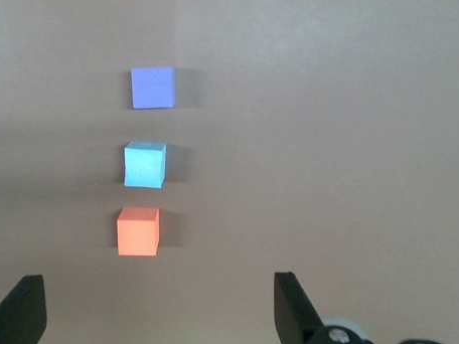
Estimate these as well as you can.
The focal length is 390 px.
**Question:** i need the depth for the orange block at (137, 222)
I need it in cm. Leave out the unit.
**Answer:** 62.6

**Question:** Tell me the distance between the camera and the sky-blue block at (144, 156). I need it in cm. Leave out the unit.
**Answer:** 60.6

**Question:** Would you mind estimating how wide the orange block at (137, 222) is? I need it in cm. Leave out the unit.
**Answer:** 6.7

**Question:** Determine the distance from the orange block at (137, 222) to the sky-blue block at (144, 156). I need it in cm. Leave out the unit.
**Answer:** 11.0

